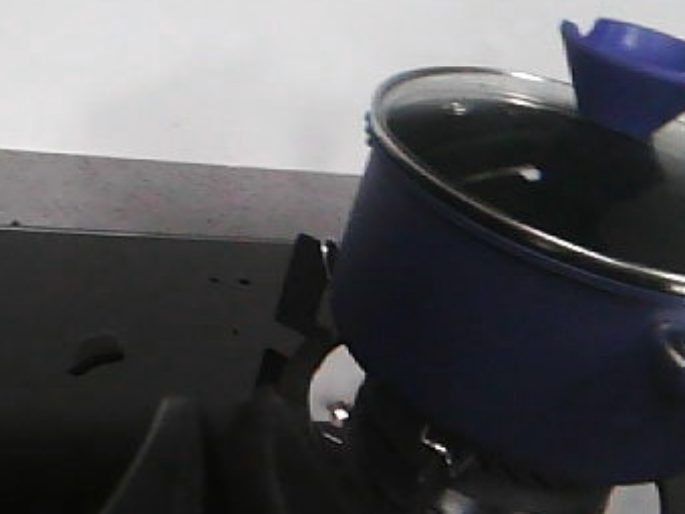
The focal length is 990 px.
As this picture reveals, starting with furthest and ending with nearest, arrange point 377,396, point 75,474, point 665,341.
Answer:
point 377,396
point 75,474
point 665,341

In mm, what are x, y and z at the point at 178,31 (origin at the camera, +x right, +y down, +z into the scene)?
(-96, -132, 569)

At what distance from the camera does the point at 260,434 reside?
4.03 inches

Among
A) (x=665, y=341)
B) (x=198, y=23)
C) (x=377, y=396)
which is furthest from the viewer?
(x=198, y=23)

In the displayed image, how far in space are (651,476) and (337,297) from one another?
0.127 meters

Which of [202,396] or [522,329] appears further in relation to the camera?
[202,396]

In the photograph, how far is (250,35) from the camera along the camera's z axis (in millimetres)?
587

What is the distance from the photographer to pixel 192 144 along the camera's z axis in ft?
2.020

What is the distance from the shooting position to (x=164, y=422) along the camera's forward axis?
0.104 m

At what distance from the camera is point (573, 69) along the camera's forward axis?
1.168 feet

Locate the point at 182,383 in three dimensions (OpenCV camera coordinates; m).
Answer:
(-0.071, 0.056, 0.441)

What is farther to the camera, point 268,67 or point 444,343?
point 268,67

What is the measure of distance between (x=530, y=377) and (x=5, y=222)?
11.83 inches

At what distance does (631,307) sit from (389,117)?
0.110 meters

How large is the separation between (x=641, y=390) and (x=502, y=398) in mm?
42

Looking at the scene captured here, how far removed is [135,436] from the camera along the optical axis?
407mm

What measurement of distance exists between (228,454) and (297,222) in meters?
0.483

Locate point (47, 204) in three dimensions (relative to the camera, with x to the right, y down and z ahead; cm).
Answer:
(-16.3, -2.8, 53.4)

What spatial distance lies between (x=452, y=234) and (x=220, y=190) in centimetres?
29.3

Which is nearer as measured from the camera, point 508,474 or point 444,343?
point 444,343

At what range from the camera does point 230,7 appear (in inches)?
22.50

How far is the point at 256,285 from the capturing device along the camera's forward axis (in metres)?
0.518

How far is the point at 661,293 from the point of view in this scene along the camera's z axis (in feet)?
1.006
